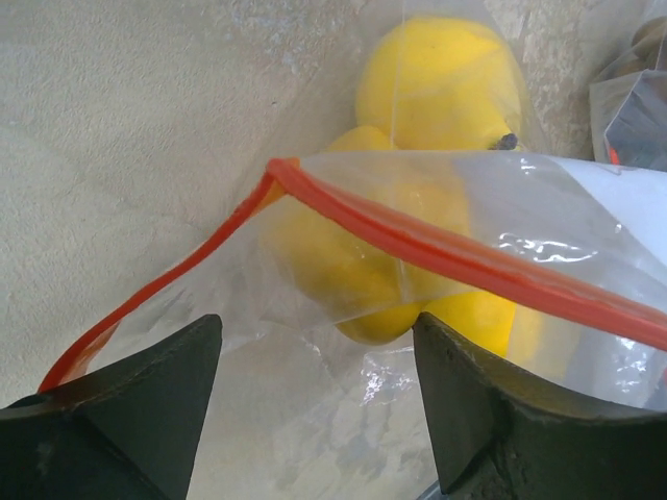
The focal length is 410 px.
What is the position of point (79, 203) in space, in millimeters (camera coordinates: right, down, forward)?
(-97, -19, 150)

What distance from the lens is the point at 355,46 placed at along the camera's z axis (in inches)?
7.63

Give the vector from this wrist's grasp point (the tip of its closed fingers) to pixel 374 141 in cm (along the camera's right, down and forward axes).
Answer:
(2.2, -6.8, 0.8)

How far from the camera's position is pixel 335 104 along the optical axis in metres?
0.195

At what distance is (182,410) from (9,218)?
3.80 inches

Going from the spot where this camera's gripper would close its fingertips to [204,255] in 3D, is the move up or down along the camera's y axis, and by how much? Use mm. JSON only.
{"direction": "up", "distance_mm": 24}

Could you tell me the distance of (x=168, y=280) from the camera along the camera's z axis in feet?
0.571

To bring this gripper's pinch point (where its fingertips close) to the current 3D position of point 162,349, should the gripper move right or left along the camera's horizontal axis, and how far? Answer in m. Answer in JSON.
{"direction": "left", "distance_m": 0.039}

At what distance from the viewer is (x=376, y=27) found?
0.197m

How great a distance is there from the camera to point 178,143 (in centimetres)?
16.3

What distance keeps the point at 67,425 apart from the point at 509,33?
0.927 ft

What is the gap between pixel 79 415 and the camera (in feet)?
0.218

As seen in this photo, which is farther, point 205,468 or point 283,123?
point 205,468

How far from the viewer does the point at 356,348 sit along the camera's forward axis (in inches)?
9.45

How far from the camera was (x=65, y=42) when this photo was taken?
0.137 meters

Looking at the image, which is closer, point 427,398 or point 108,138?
point 427,398

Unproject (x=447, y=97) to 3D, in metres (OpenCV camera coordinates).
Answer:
(0.043, -0.061, 0.158)

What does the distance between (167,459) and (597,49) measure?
1.191 feet

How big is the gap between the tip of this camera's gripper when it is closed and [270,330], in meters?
0.065

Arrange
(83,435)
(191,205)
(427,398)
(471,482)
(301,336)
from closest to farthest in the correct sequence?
(83,435) < (471,482) < (427,398) < (191,205) < (301,336)

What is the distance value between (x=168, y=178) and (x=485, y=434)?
0.146 metres

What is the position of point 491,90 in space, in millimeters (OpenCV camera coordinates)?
(62, -66, 163)

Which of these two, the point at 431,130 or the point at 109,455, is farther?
the point at 431,130

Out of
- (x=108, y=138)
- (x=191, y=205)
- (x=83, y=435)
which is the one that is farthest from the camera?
(x=191, y=205)

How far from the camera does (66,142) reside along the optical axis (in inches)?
5.66

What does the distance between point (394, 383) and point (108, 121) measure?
21.5 cm

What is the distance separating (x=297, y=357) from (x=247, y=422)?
4.2 centimetres
